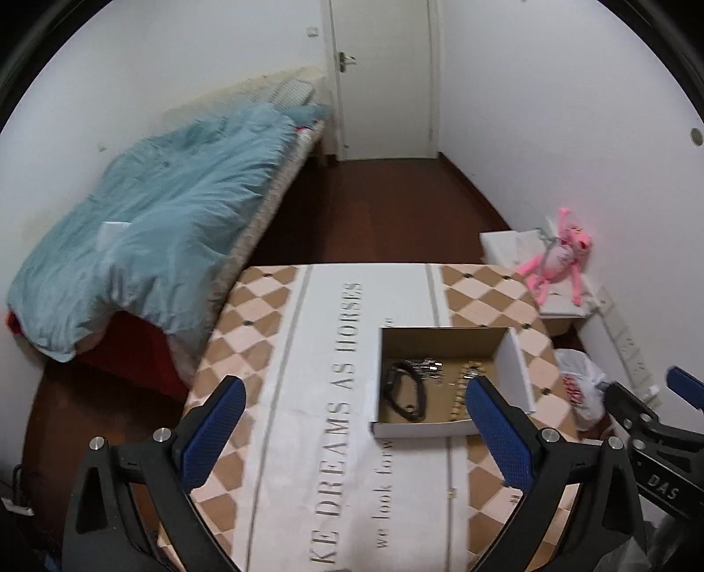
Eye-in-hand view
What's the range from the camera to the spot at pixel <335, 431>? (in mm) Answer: 305 millimetres
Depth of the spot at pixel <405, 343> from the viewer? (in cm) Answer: 34.2 centimetres
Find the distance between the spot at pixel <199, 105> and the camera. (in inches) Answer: 63.4 inches
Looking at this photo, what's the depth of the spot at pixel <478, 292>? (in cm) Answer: 44.5 centimetres
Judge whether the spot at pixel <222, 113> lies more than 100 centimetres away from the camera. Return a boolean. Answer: True
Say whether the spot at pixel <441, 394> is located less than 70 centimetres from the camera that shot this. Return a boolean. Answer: True
